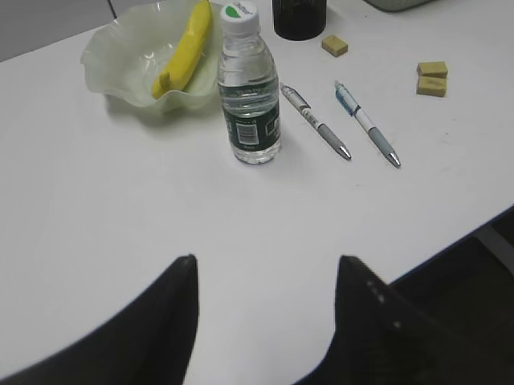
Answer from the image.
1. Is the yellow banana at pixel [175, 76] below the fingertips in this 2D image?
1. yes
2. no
2. no
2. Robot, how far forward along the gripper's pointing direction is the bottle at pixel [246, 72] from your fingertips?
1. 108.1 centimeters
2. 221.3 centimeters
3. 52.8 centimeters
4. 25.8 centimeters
4. 25.8 centimeters
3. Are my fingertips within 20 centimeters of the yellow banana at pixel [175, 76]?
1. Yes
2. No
2. No
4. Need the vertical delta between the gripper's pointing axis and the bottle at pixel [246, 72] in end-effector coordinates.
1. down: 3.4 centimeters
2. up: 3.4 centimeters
2. up: 3.4 centimeters
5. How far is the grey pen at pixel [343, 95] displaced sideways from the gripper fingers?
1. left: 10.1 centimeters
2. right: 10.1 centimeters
2. right: 10.1 centimeters
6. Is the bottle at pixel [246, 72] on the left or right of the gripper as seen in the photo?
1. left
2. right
1. left
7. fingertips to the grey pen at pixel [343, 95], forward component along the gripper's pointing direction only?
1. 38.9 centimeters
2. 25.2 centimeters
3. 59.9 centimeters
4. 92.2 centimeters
1. 38.9 centimeters
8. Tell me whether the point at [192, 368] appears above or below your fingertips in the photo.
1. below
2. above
1. below
